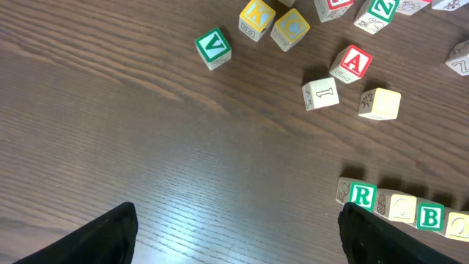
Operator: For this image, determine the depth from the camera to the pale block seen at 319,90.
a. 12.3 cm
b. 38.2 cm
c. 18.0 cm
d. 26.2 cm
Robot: d
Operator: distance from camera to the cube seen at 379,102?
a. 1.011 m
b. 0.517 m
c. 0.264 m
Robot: c
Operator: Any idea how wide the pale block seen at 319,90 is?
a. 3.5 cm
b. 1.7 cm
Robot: a
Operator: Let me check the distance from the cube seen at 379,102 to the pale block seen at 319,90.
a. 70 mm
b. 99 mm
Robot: a
